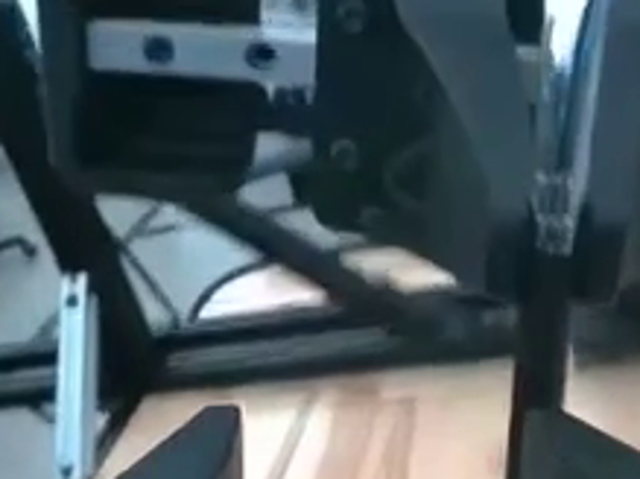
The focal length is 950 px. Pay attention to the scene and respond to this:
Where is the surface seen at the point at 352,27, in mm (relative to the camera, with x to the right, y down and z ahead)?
(5, -37, 167)

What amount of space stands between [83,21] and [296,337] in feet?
1.659

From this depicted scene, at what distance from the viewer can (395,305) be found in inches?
24.38

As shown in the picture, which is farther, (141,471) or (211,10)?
(211,10)

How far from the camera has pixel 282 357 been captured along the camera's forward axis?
658 millimetres

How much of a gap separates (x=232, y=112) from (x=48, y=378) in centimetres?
58.9

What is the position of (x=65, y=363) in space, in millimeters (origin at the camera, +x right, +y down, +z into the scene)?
(-173, 85, 639)

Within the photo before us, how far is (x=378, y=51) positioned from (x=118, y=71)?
2.08 inches

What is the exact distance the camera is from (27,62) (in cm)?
58.9

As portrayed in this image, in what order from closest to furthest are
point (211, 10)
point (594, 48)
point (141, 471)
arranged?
point (141, 471) < point (594, 48) < point (211, 10)

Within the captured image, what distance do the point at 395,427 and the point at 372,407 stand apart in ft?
0.096

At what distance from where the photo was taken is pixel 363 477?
0.538m

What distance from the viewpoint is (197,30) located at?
0.176 metres

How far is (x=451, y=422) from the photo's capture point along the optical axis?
562mm

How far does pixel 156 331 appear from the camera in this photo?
2.288 feet

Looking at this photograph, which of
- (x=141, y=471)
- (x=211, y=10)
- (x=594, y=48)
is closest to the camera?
(x=141, y=471)

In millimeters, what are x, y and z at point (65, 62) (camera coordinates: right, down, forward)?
(-50, -34, 186)

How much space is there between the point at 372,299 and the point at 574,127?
475 mm

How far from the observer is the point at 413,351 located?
2.053 ft

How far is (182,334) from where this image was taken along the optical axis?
2.368 feet

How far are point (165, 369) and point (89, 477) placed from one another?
101mm

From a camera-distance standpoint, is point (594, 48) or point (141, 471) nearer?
point (141, 471)
